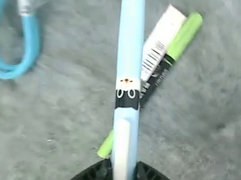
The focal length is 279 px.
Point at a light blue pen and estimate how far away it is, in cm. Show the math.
Location: (131, 70)
Edges: (113, 120), (138, 122)
Size in pixels = sqrt((138 - 113)**2 + (122 - 120)**2) = 25 px
Actual size ~ 1.2 cm
Depth = focal length * actual size / size in pixels = 279 * 1.2 / 25 = 13.4 cm
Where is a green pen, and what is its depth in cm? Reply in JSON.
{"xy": [184, 32], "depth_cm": 22.2}
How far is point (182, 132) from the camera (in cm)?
24.3
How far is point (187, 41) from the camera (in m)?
0.23
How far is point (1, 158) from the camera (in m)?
0.23
